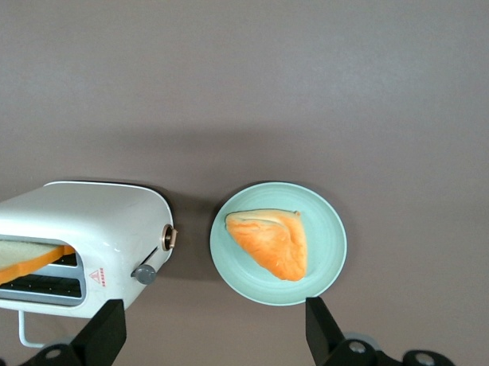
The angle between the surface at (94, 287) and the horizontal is 2 degrees.
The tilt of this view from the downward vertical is 16 degrees.
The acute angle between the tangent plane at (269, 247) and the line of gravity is 88 degrees.
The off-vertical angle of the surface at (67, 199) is 3 degrees.
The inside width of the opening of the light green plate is 18.9 cm.
